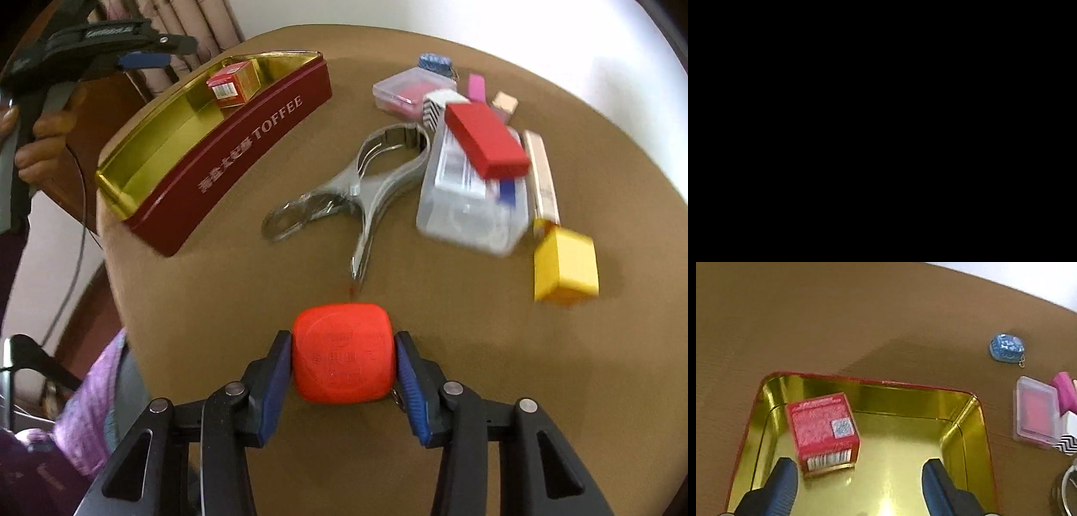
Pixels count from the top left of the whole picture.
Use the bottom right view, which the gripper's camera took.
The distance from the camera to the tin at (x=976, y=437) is 240 mm.
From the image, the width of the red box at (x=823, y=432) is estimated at 48 mm.
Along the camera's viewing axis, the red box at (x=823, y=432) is 216 mm out.
